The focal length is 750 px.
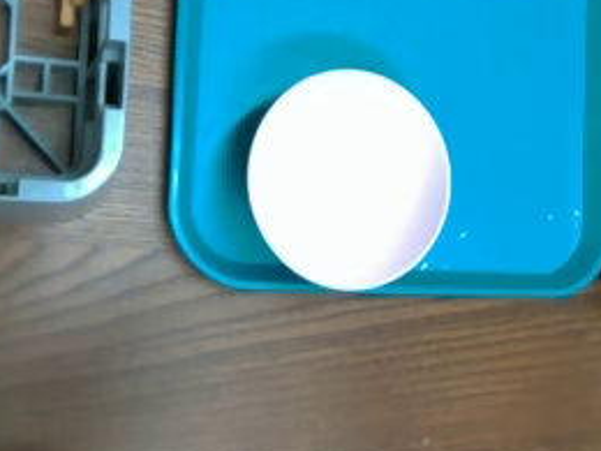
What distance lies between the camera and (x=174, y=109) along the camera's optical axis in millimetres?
416

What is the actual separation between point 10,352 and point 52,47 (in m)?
0.163

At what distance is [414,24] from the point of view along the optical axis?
477 millimetres

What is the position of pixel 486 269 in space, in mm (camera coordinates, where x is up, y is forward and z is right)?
(-28, 491, 122)

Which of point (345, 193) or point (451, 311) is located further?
point (451, 311)

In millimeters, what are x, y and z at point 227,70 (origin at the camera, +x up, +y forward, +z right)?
(91, 437, -42)

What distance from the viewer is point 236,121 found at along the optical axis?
0.438 meters

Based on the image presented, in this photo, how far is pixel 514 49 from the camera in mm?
502

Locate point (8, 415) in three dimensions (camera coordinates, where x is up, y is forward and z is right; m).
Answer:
(-0.099, 0.399, -0.153)

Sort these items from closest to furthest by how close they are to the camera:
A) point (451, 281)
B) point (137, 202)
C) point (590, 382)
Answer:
point (137, 202) → point (451, 281) → point (590, 382)

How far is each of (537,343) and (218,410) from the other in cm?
22.1

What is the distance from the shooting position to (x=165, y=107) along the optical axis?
426 mm

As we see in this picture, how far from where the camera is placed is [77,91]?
1.296ft

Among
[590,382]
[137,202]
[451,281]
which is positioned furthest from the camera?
[590,382]

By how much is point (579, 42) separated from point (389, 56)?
15.0cm

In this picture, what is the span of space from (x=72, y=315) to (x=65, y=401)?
4.6 centimetres

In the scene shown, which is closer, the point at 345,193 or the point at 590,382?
the point at 345,193

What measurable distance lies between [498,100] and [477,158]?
0.140ft

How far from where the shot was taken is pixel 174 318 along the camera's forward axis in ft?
1.403

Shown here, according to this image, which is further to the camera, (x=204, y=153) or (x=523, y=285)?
(x=523, y=285)

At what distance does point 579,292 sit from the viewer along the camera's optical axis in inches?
20.46

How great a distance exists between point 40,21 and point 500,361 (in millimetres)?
350

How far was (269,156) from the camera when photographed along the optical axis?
0.424 meters
